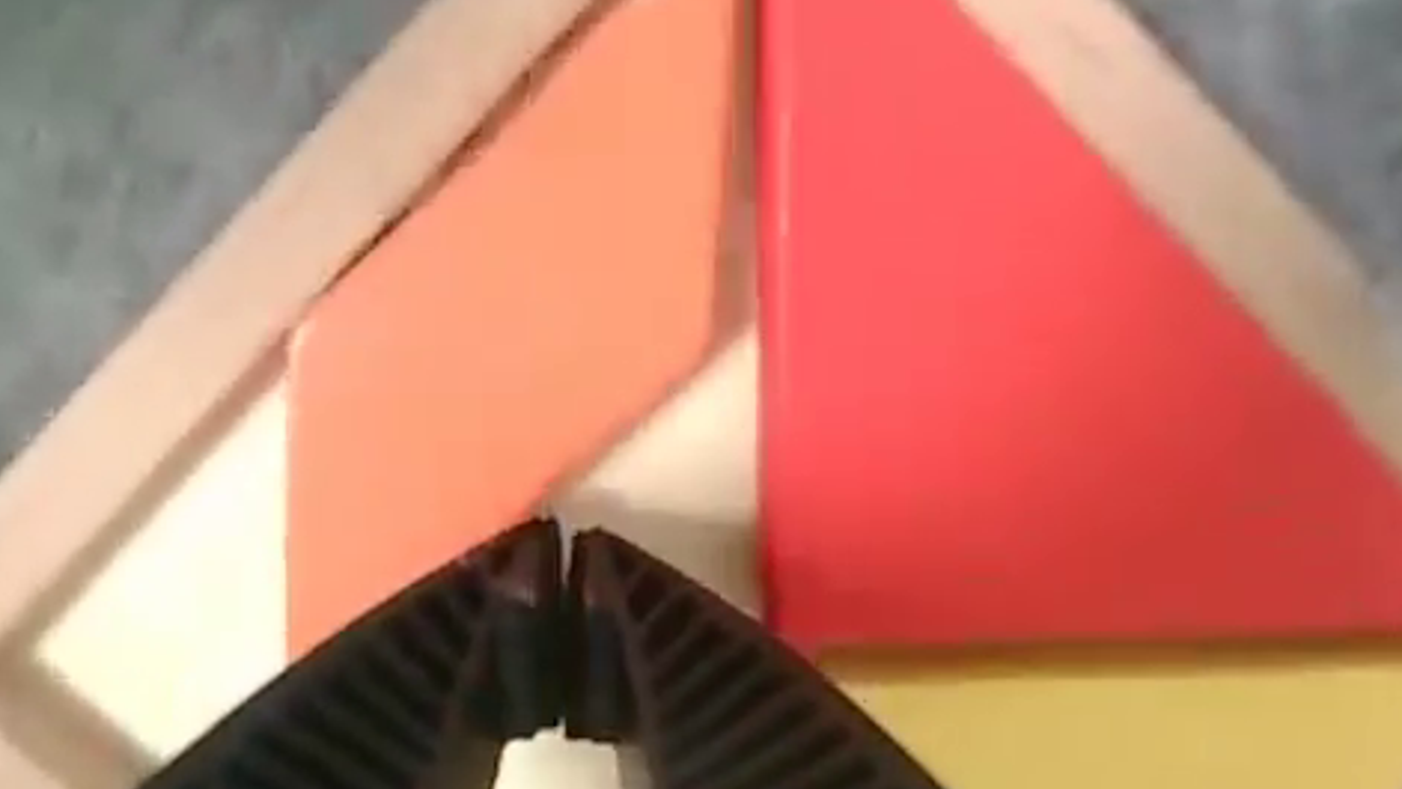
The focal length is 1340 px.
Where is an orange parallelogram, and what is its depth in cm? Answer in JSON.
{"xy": [510, 331], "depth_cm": 12.1}
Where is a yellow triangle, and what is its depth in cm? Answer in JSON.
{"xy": [1162, 775], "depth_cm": 12.7}
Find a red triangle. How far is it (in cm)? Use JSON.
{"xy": [1013, 349], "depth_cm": 11.6}
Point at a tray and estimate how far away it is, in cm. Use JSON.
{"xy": [314, 212], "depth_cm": 11.8}
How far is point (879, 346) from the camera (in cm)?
11.6
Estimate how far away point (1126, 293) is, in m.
0.12
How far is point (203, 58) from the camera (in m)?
0.12
